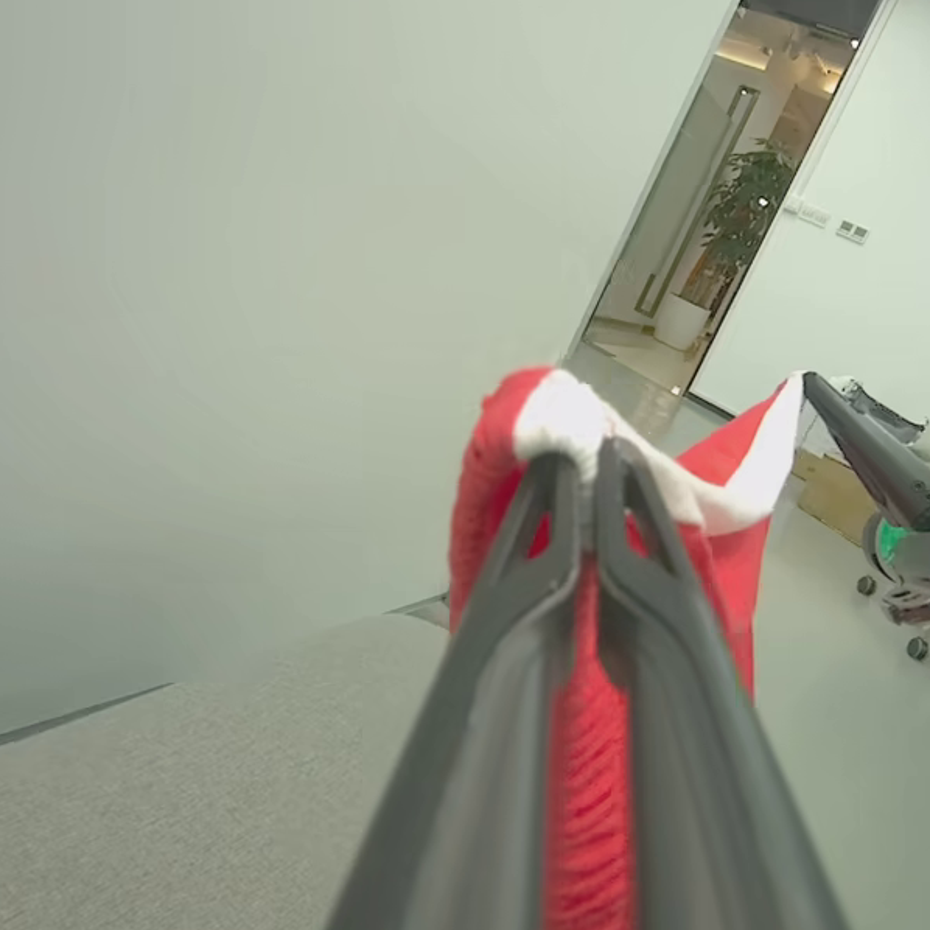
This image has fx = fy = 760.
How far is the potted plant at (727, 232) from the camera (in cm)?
414.5
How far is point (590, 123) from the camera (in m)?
1.085
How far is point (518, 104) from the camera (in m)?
0.952
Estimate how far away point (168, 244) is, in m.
0.685
